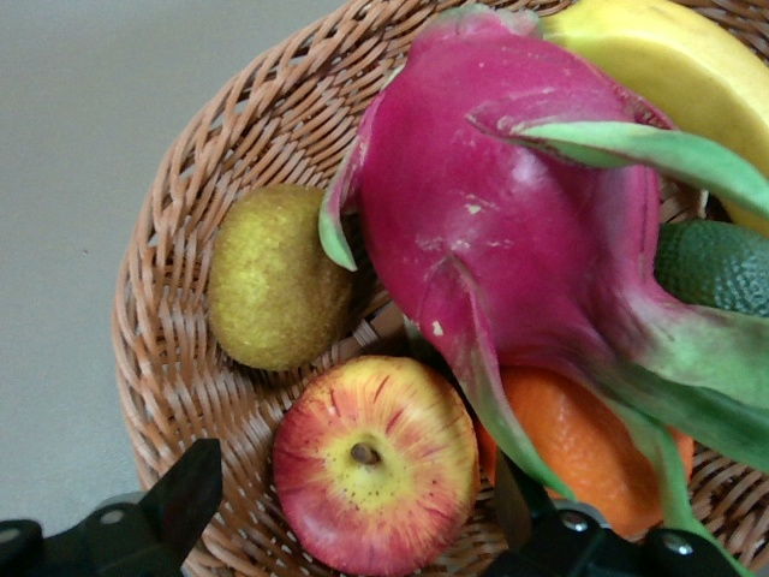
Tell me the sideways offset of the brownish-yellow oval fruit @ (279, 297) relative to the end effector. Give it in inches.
1.0 in to the left

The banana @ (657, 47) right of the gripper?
yes

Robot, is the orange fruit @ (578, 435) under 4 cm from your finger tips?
no

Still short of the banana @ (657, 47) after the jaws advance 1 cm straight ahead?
yes

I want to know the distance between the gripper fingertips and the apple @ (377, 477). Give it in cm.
1.9 cm

